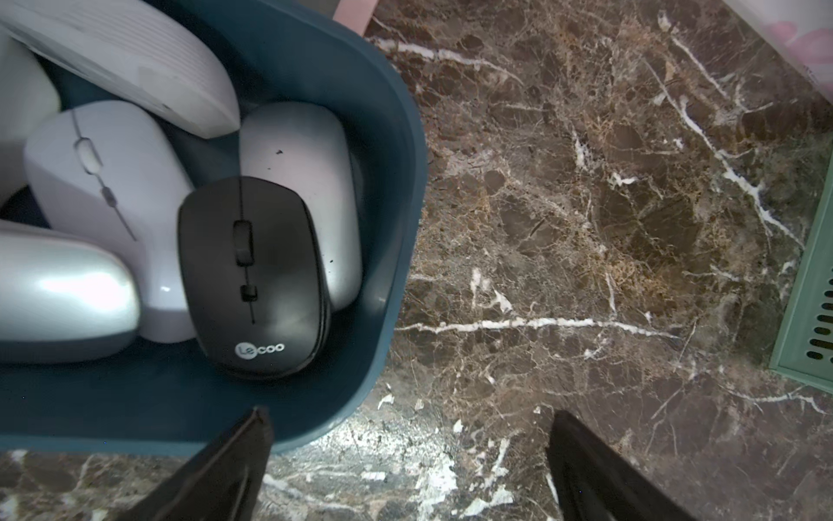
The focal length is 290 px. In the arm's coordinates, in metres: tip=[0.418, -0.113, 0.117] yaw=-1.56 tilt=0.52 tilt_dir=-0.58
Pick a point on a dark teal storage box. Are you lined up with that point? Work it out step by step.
Dark teal storage box: at (405, 180)
Where the gripper would land: (383, 379)
Error right in the image ≈ 0.015 m
Error up in the image ≈ 0.084 m
Image right, in the arm's axes = (cos(yaw), sin(yaw)) = (cos(-1.56), sin(-1.56)) = (0.011, -1.000)
Image up, in the arm's axes = (-sin(yaw), cos(yaw)) = (1.000, 0.011)
Move = error right · image right + error up · image up = 0.015 · (0.011, -1.000) + 0.084 · (1.000, 0.011) = (0.084, -0.014) m
Target = tip + move = (0.418, -0.113) + (0.084, -0.014) = (0.502, -0.127) m
Length of the move = √(0.084² + (-0.014)²) = 0.085 m
Lined up (within 0.02 m)? 0.085 ≥ 0.02, so no
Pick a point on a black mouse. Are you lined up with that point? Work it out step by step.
Black mouse: at (252, 280)
Where the gripper would land: (383, 379)
Error right in the image ≈ -0.054 m
Error up in the image ≈ 0.041 m
Image right, in the arm's axes = (cos(yaw), sin(yaw)) = (cos(-1.56), sin(-1.56)) = (0.011, -1.000)
Image up, in the arm's axes = (-sin(yaw), cos(yaw)) = (1.000, 0.011)
Move = error right · image right + error up · image up = -0.054 · (0.011, -1.000) + 0.041 · (1.000, 0.011) = (0.040, 0.054) m
Target = tip + move = (0.418, -0.113) + (0.040, 0.054) = (0.458, -0.059) m
Length of the move = √(0.040² + 0.054²) = 0.067 m
Lined up (within 0.02 m)? 0.067 ≥ 0.02, so no
